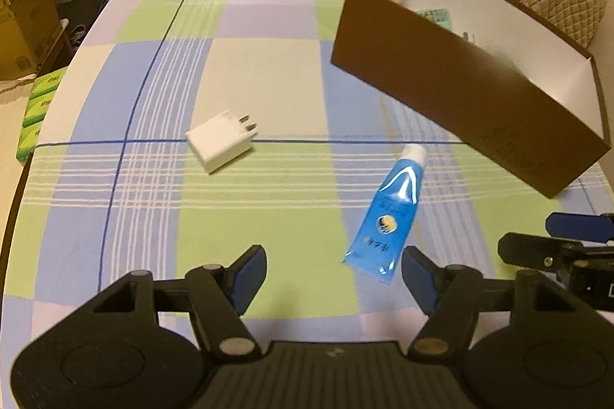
Planning a pinch grasp on the tube located at <377, 247>: how wide is it? In mm, please. 41 mm
I'd like the distance from the camera to the plaid cloth located at <120, 196>. In mm, please. 260 mm
Find the distance between the tube located at <377, 247> and the camera. In mm, please. 281 mm
